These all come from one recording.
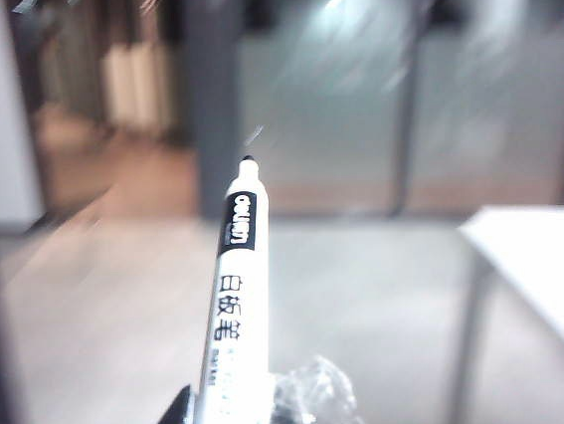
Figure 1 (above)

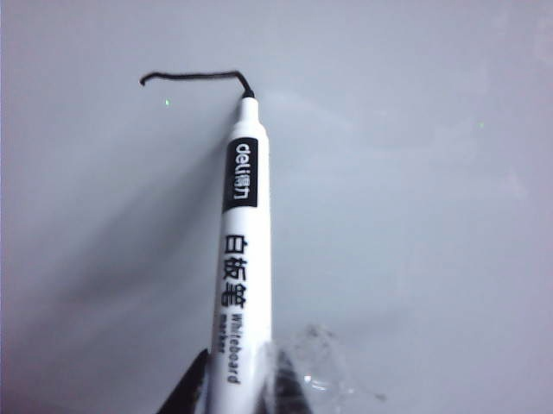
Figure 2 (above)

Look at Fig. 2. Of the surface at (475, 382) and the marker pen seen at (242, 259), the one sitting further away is the surface at (475, 382).
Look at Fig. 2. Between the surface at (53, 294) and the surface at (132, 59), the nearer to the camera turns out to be the surface at (132, 59).
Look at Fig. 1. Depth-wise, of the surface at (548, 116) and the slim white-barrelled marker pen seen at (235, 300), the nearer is the slim white-barrelled marker pen seen at (235, 300).
